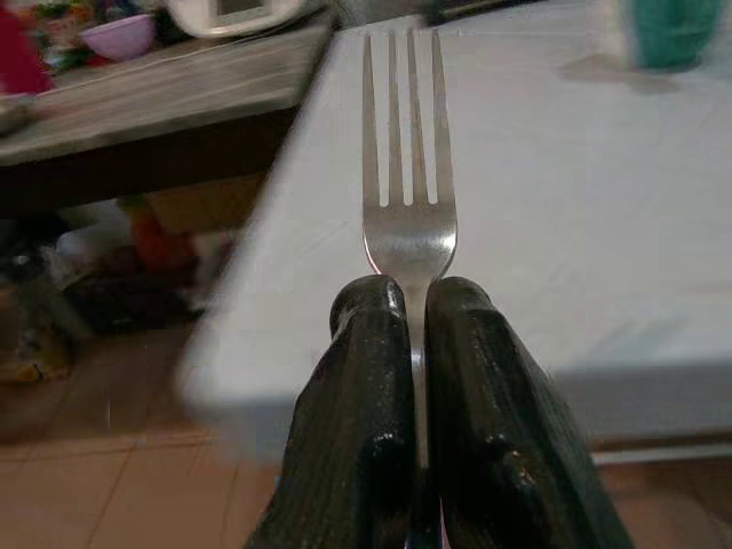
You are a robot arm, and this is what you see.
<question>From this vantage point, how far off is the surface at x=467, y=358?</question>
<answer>6.8 cm</answer>
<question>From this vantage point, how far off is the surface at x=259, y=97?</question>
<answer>52.8 cm</answer>
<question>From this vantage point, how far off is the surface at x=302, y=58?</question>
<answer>64.3 cm</answer>
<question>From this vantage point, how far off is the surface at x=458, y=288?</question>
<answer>9.1 cm</answer>
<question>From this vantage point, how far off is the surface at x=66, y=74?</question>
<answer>102.3 cm</answer>
